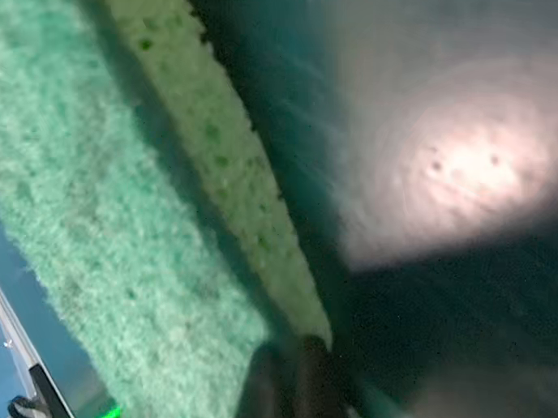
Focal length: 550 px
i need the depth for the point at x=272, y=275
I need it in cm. 9.5
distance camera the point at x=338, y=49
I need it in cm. 7.0
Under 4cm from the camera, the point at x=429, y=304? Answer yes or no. No
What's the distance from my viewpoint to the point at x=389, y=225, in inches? 3.1
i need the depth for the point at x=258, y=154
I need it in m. 0.094
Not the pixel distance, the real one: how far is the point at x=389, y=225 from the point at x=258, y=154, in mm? 26
